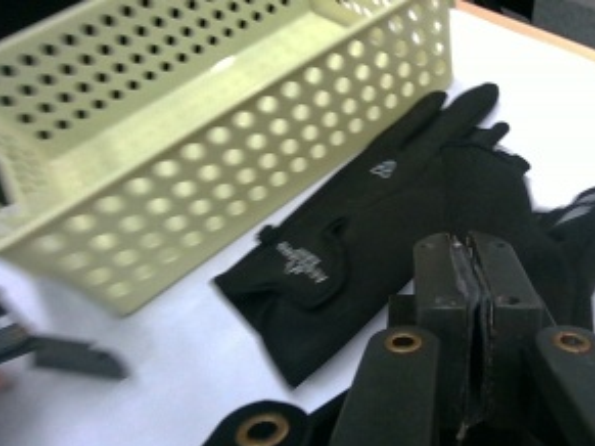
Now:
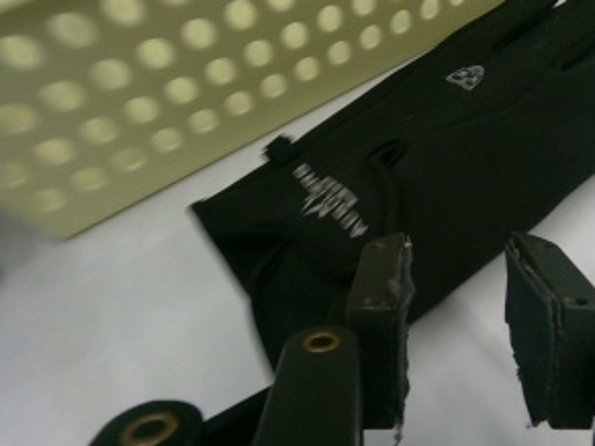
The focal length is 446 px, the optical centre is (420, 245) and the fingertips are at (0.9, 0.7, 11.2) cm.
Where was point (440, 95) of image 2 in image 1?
[368, 183]
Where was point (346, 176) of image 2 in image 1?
[312, 246]
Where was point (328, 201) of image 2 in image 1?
[301, 263]
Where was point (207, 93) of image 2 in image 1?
[215, 205]
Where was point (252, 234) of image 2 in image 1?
[256, 291]
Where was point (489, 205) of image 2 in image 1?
[402, 252]
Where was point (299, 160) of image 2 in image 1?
[280, 239]
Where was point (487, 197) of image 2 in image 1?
[400, 247]
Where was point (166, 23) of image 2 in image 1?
[190, 170]
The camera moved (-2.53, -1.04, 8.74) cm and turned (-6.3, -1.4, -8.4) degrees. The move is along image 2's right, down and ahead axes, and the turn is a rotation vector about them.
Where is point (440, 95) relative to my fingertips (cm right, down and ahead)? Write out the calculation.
Same point in image 1: (368, 183)
Lens distortion: small
With the camera's turn undone = (368, 183) rotated by (6.3, 1.4, 8.4) degrees = (391, 126)
Parallax in x = 391 − 440 = -49 px
Pixels from centre = 391 − 420 = -29 px
Depth = (focal length × move right − pixels from centre × move ahead) / parallax = (446 × (-2.53) − (-29) × 8.74) / (-49) = (-1128.38 − (-253.46)) / (-49) = -874.92 / (-49) = 17.9 cm
Right of the camera = (x − centre x) × depth / focal length = (440 − 420) × 17.9 / 446 = 0.8 cm
Down from the camera = (y − centre y) × depth / focal length = (95 − 245) × 17.9 / 446 = -6.0 cm
Offset = (right, down, depth) − fingertips = (0.8, -6.0, 17.9) − (0.9, 0.7, 11.2) = (-0.1, -6.7, 6.7) cm
Between the fingers? no
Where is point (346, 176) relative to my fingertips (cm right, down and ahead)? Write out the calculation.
Same point in image 1: (312, 246)
Lens distortion: small
With the camera's turn undone = (312, 246) rotated by (6.3, 1.4, 8.4) degrees = (327, 182)
Parallax in x = 327 − 346 = -19 px
Pixels from centre = 327 − 420 = -93 px
Depth = (focal length × move right − pixels from centre × move ahead) / parallax = (446 × (-2.53) − (-93) × 8.74) / (-19) = (-1128.38 − (-812.82)) / (-19) = -315.56 / (-19) = 16.6 cm
Right of the camera = (x − centre x) × depth / focal length = (346 − 420) × 16.6 / 446 = -2.8 cm
Down from the camera = (y − centre y) × depth / focal length = (176 − 245) × 16.6 / 446 = -2.6 cm
Offset = (right, down, depth) − fingertips = (-2.8, -2.6, 16.6) − (0.9, 0.7, 11.2) = (-3.7, -3.3, 5.4) cm
Between the fingers? no
